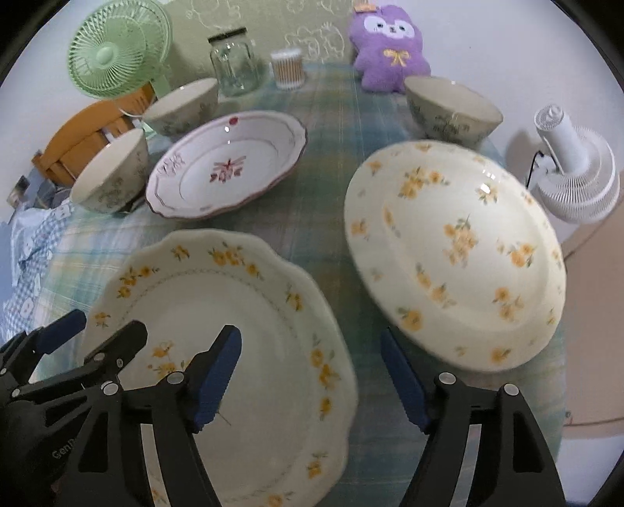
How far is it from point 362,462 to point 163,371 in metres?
0.151

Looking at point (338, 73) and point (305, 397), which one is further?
point (338, 73)

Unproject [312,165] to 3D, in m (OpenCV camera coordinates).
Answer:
(0.003, -0.103, 0.228)

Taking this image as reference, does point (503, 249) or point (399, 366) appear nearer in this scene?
point (399, 366)

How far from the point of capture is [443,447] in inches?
1.65

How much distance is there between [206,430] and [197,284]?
0.108 m

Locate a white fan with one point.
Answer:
(577, 171)

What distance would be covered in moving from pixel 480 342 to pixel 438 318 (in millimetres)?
32

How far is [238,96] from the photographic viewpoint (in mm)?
352

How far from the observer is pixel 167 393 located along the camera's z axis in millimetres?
62

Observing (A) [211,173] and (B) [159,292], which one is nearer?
(B) [159,292]

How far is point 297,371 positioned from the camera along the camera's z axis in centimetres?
14.2

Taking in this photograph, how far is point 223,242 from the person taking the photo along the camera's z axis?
15.2cm

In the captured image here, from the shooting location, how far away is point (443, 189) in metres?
0.186

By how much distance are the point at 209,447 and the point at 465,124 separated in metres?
0.345

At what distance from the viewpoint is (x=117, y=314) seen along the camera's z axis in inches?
5.81

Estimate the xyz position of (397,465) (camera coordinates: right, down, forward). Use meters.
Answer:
(0.055, 0.126, 0.106)

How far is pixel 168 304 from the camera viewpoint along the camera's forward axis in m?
0.161
